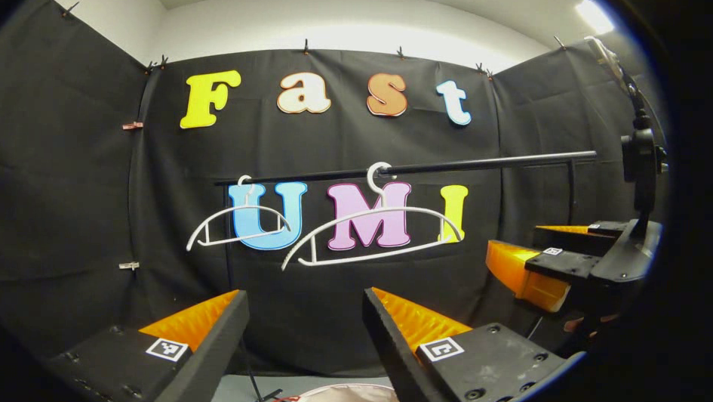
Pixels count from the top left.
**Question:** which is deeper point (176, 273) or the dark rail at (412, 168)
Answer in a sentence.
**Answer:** The more distant is point (176, 273).

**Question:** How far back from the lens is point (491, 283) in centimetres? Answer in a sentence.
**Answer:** It's roughly 108.2 cm from the lens.

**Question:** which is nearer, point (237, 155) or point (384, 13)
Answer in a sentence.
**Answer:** Point (237, 155) sits closer.

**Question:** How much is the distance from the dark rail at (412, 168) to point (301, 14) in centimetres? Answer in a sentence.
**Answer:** That's roughly 132.9 cm.

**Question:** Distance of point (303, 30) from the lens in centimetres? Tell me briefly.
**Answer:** Looks like 96.3 cm.

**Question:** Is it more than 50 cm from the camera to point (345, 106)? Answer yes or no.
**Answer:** yes

